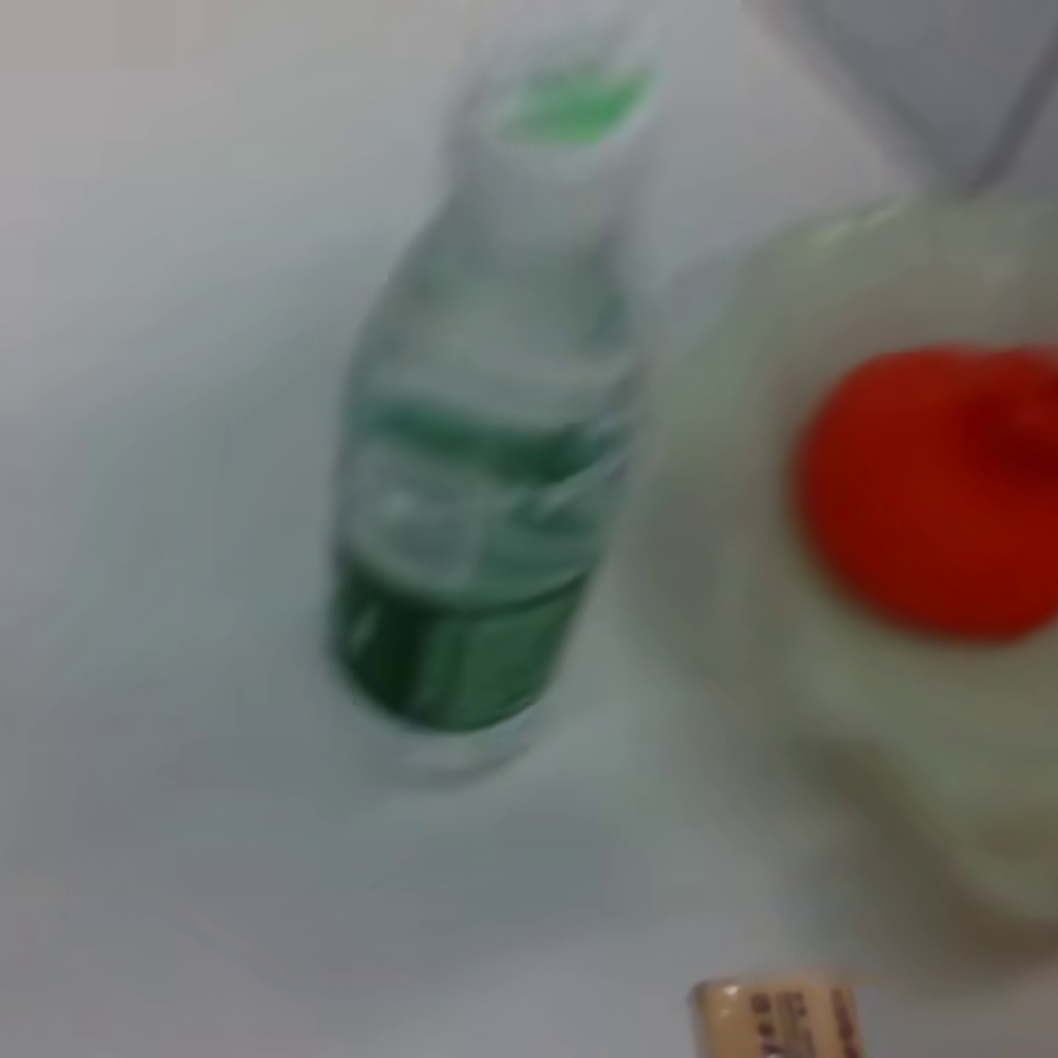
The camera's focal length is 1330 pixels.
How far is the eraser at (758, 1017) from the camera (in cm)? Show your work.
Real size ~ 3.9 cm
Opposite edges: (693, 1017), (858, 1017)
Size in pixels = 858 - 693 = 165 px
Distance = focal length * real size / size in pixels = 1330 * 3.9 / 165 = 31.4 cm
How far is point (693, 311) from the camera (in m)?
0.435
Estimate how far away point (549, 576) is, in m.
0.264
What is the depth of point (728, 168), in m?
0.476
